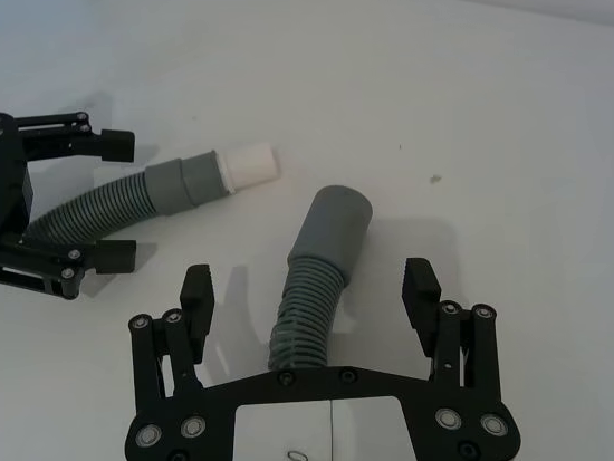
1. What distance is pixel <256, 195> from the camera at? (in centimeters) Leave out the unit.
22.3
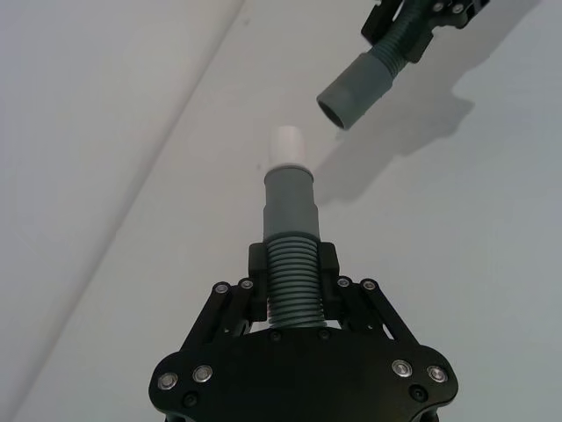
2. What distance is pixel <344, 366> from the camera at? (in centimeters) Leave out the unit.
9.3
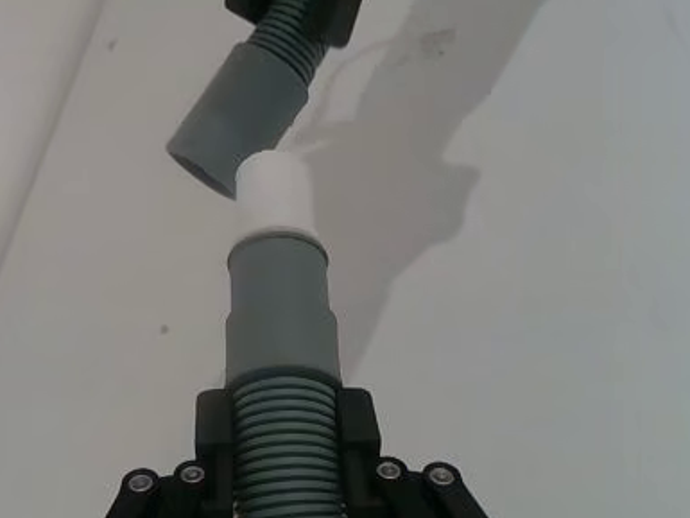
3. What distance is pixel <232, 490> from the camera at? (in centimeters) Leave out the unit.
12.9
